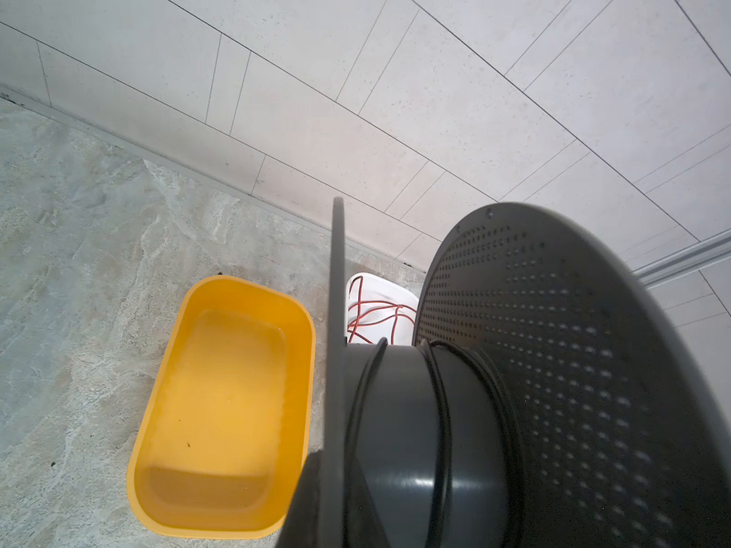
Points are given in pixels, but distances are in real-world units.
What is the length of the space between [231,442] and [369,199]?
1.399 ft

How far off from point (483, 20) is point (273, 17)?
242 millimetres

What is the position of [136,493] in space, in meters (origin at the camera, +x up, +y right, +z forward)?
(-0.170, -0.189, 0.221)

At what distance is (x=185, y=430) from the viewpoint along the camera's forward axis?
0.306 m

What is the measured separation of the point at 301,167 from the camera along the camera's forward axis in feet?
1.702

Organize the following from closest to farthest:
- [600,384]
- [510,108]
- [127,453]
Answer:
[600,384], [127,453], [510,108]

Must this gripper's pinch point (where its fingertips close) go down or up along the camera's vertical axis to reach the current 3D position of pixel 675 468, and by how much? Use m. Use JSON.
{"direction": "up", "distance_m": 0.024}

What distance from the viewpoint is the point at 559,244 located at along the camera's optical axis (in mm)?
93

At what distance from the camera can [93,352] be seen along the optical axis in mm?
292

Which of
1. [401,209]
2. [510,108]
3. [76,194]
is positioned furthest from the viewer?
[401,209]

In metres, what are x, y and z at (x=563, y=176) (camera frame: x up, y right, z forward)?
(0.146, 0.317, 0.559)

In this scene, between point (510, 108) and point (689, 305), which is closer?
point (510, 108)

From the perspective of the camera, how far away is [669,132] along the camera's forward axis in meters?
0.506

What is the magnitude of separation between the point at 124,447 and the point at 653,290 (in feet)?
3.169

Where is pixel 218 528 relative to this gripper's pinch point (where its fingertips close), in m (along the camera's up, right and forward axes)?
(-0.157, -0.118, 0.157)

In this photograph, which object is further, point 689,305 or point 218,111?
point 689,305

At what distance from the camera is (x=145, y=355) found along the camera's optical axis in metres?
0.319

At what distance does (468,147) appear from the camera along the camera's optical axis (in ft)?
1.672

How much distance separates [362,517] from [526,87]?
1.691 feet

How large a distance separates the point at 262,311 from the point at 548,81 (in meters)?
0.468

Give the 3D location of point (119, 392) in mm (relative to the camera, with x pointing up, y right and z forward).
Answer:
(-118, -263, 290)

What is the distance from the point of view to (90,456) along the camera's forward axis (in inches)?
9.97

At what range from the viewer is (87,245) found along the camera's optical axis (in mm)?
337

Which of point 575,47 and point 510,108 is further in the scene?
point 510,108

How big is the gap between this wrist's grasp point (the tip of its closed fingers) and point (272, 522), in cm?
25.6

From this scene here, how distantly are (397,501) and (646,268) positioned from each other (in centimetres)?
86.7

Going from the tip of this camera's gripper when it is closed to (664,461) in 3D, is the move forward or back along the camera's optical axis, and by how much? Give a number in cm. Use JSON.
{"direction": "back", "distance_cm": 2.8}
